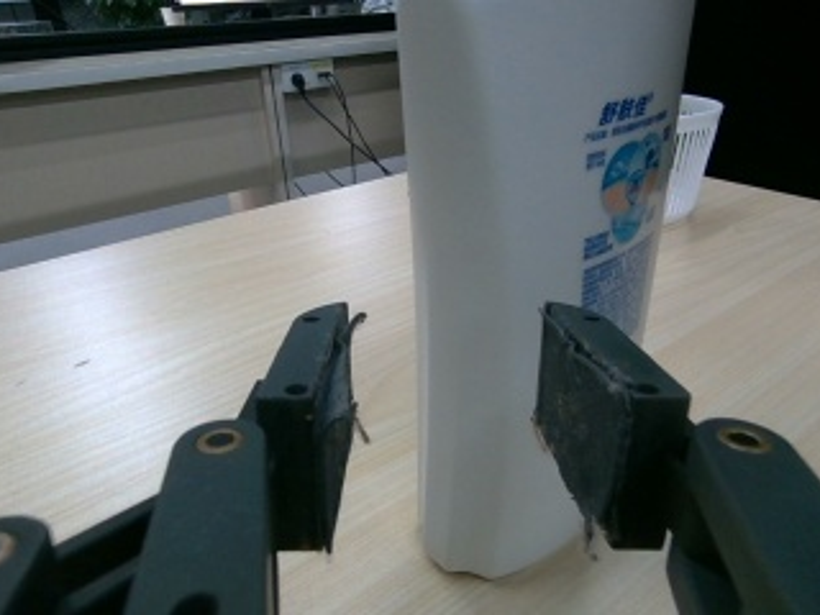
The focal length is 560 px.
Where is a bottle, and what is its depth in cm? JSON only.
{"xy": [544, 80], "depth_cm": 12.6}
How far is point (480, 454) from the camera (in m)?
0.169
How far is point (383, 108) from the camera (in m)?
1.763
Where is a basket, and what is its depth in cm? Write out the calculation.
Pixel: (703, 108)
Endpoints: (685, 214), (702, 97)
Apparent size = √((702 − 685)² + (214 − 97)²) = 118 px
Physical size ≈ 10.3 cm
Depth = focal length × physical size ÷ apparent size = 560 × 10.3 ÷ 118 = 48.9 cm
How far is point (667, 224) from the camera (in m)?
0.481
